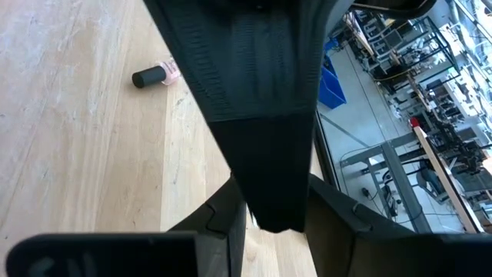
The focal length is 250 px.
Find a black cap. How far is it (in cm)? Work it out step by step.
Pixel: (149, 76)
Edges: (133, 81), (165, 71)
Size in pixels = √((165 − 133)² + (81 − 71)²) = 34 px
Physical size ≈ 3.3 cm
Depth = focal length × physical size ÷ size in pixels = 250 × 3.3 ÷ 34 = 24.3 cm
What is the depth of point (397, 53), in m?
4.95
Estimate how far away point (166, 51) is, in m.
0.29
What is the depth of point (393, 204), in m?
2.54
